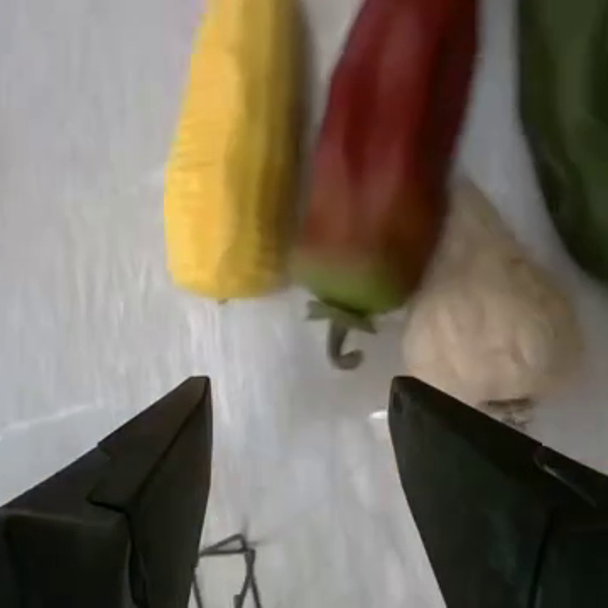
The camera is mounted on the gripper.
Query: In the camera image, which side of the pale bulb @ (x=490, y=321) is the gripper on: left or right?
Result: Left.
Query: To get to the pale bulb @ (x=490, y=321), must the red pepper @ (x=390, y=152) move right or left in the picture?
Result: Right.
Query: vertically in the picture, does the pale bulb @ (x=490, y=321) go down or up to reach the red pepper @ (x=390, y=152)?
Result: Up.
